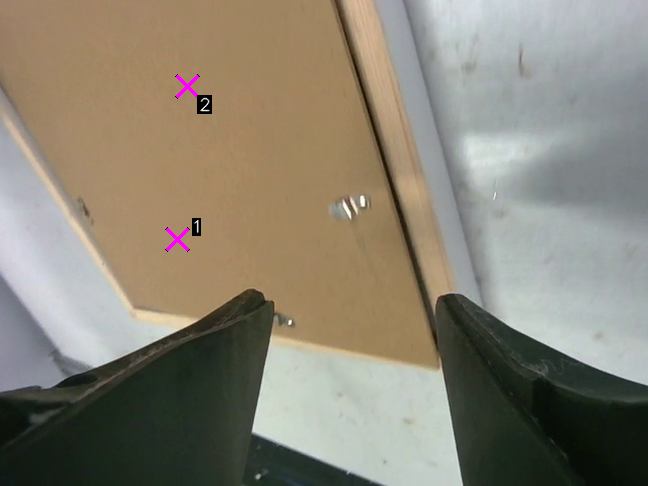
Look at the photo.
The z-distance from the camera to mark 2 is 0.222 m.
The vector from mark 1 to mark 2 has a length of 0.118 m.
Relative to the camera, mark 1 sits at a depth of 0.307 m.
